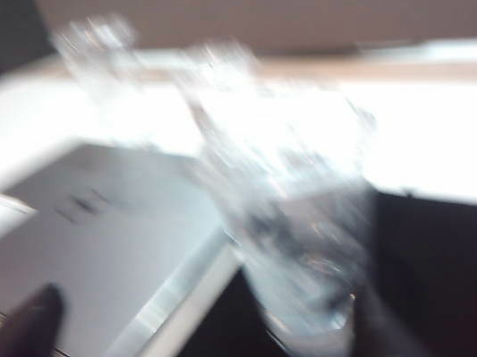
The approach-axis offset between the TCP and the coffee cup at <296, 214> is seven centimetres.
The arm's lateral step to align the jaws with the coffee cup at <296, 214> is three centimetres to the right.
